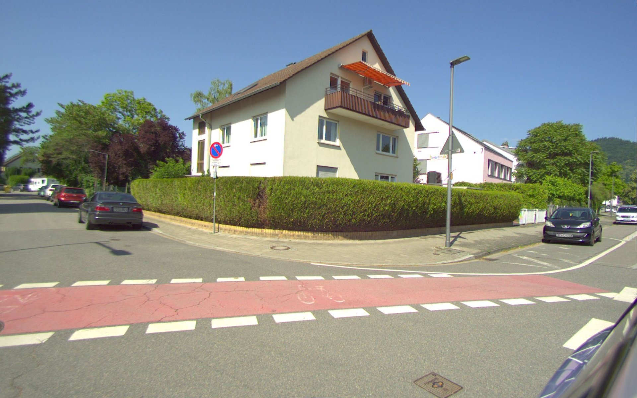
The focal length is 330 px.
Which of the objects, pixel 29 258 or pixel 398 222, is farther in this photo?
pixel 398 222

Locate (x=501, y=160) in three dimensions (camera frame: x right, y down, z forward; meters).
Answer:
(21.14, -3.78, 37.24)

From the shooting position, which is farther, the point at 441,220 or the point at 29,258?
the point at 441,220

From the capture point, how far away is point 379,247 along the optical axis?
969 cm

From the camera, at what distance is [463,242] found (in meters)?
11.5

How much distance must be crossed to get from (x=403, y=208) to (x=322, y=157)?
8.59 m

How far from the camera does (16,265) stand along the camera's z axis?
19.4ft

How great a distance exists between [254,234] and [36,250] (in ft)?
17.9

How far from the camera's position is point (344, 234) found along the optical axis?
35.2ft

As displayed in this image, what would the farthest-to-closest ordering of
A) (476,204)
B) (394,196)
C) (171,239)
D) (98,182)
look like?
1. (98,182)
2. (476,204)
3. (394,196)
4. (171,239)

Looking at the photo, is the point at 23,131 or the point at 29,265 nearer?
the point at 29,265

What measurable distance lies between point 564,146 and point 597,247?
3305 centimetres

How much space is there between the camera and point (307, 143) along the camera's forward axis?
18419mm

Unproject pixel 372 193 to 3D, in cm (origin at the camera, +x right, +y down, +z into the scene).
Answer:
(185, -4, 1049)

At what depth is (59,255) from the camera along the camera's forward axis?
6878mm

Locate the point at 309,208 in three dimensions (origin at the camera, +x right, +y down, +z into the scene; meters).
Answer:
(-0.14, 0.39, 10.13)

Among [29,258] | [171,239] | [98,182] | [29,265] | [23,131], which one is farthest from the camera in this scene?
[23,131]

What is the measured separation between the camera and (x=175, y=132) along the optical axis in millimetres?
37881

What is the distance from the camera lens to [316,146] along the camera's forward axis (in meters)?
18.9

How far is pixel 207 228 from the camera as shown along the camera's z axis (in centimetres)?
1233

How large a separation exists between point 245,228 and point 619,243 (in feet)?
48.4

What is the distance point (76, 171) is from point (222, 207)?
115 ft

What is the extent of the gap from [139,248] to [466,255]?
8678mm
